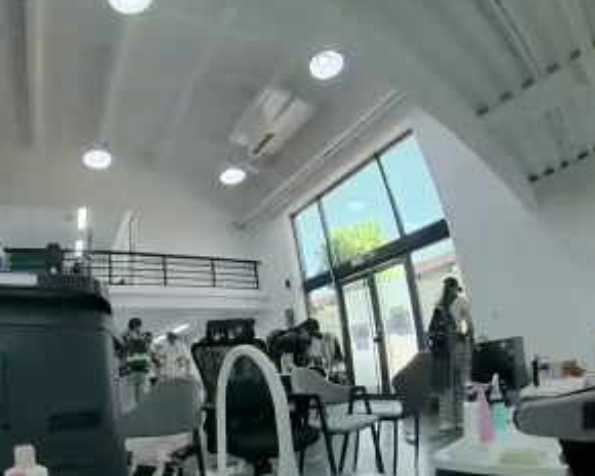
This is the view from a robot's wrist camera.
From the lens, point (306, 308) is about 677 cm away.
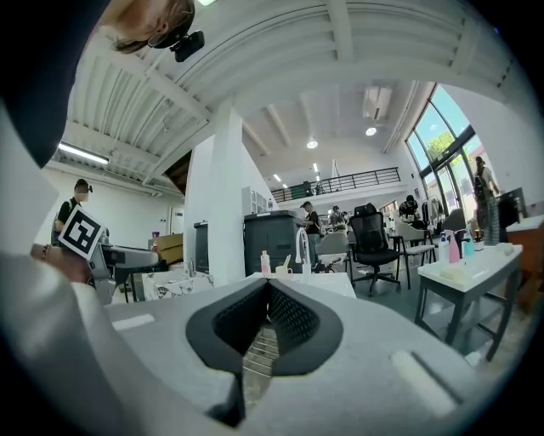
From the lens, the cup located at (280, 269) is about 85 cm away.
